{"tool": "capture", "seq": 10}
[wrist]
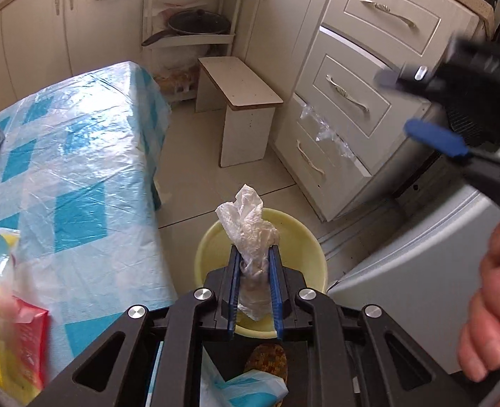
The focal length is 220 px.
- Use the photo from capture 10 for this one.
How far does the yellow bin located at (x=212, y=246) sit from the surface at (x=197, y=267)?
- Approximately 6.3 cm
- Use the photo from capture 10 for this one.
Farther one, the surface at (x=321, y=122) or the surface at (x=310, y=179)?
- The surface at (x=310, y=179)
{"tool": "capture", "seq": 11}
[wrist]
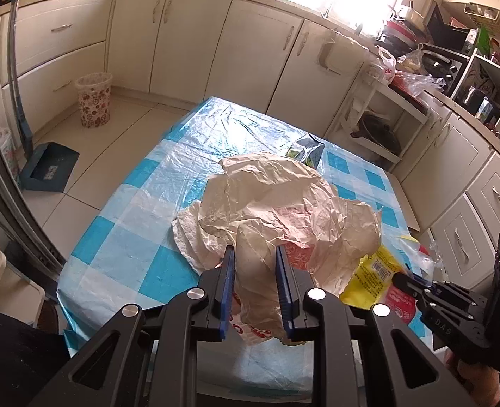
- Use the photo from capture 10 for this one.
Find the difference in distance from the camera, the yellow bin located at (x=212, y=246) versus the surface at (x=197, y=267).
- Approximately 5.9 cm
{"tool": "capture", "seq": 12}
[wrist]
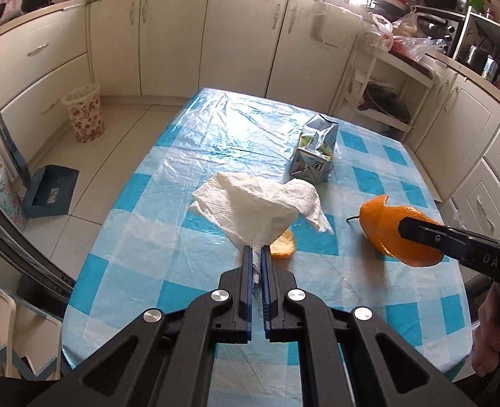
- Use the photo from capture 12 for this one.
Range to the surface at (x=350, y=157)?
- Approximately 33.5 cm
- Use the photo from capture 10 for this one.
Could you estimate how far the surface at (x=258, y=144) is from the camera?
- Approximately 72.5 cm
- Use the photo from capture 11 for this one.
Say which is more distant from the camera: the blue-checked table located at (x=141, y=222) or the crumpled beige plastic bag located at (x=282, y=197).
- The blue-checked table
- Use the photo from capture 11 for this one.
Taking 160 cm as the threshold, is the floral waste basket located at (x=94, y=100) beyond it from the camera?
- No
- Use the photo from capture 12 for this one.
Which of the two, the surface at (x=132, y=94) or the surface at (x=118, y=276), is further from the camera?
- The surface at (x=132, y=94)
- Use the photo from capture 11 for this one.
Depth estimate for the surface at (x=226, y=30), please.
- Approximately 82.1 cm
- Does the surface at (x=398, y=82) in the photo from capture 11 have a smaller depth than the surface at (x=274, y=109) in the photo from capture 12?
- No
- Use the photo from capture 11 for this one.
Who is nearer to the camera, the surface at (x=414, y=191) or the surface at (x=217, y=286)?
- The surface at (x=217, y=286)
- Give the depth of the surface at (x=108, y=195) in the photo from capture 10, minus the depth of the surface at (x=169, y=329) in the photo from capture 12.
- 8.8 cm
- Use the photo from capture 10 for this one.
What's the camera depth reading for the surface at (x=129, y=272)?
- Approximately 12.3 cm
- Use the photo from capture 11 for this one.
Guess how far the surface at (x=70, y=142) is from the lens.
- Approximately 76.0 cm
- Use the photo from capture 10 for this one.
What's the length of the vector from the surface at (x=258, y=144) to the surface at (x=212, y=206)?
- Approximately 26.5 cm
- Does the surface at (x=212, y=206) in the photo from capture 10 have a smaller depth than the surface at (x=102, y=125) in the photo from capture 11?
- Yes
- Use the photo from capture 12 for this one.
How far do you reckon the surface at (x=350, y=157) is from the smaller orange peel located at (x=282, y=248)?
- Approximately 23.0 cm
